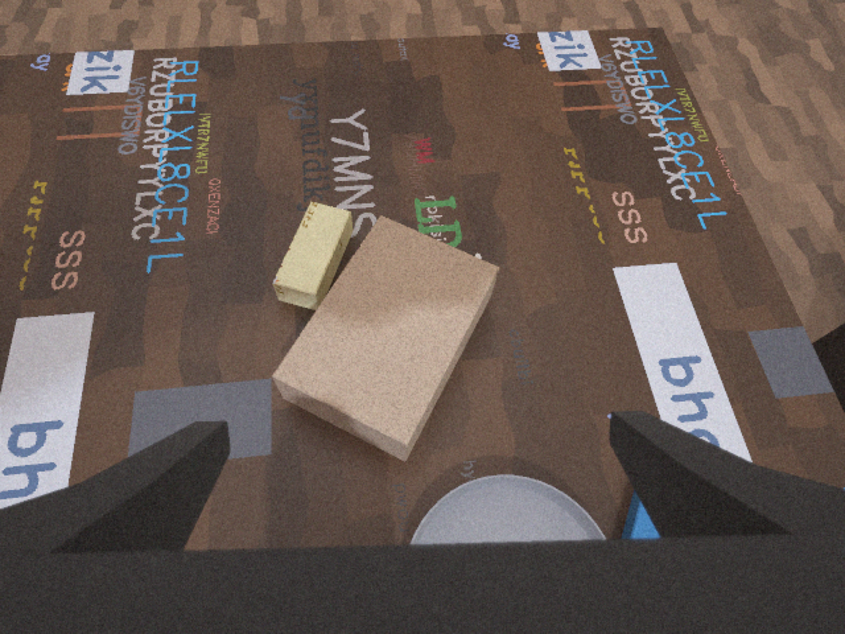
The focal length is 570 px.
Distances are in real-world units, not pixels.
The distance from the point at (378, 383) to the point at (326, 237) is 10.7 centimetres.
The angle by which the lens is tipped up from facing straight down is 27°.
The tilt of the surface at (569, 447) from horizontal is 0°.
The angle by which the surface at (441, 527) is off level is 0°.
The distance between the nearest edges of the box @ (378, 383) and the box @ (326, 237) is 1.1 centimetres.
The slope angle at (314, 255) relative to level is 0°.
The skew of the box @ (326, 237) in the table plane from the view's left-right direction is 74°.
